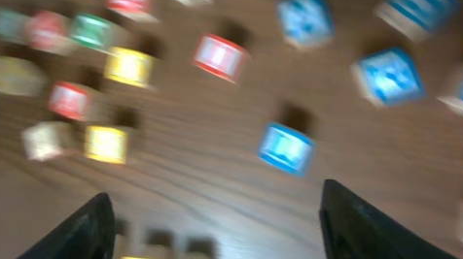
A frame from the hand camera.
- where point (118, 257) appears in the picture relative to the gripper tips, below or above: Below
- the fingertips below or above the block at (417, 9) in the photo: Below
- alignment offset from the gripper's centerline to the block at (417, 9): Right 6 inches / up 1 inch
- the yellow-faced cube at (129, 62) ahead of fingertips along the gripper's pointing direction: 8 inches
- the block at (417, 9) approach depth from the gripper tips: 6 inches
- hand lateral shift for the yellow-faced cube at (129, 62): Left 3 inches
